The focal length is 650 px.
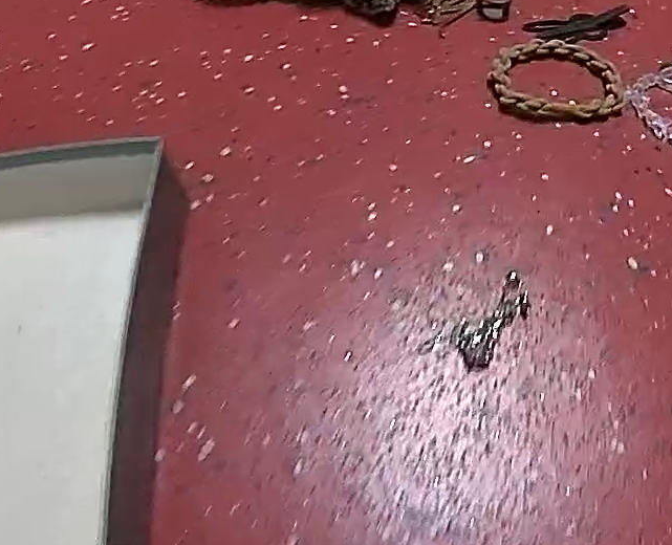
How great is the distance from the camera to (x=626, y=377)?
0.20 m

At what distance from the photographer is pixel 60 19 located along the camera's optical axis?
32.3cm

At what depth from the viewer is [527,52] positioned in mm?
270

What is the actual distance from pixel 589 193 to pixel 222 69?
0.551ft

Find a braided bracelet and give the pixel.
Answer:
[556,79]

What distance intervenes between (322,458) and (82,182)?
13.6cm

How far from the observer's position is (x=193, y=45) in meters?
0.29

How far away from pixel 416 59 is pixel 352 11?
0.156 ft

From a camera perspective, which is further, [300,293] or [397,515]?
[300,293]

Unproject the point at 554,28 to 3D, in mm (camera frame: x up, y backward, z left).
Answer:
(119, -282, -99)

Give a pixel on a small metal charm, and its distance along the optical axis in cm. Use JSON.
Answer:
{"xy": [488, 325], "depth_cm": 21.1}

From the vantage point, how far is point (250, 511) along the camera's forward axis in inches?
7.36

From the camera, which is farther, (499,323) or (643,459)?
(499,323)

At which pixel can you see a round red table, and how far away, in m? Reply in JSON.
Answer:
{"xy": [308, 67], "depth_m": 0.279}

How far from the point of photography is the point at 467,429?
19.4 centimetres

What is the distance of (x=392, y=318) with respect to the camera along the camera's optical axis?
0.706 feet

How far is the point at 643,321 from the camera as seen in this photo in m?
0.21

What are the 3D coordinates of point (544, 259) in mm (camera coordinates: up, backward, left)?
(6, -222, -74)

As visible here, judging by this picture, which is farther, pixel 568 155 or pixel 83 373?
pixel 568 155

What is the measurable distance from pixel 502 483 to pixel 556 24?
21.9 centimetres
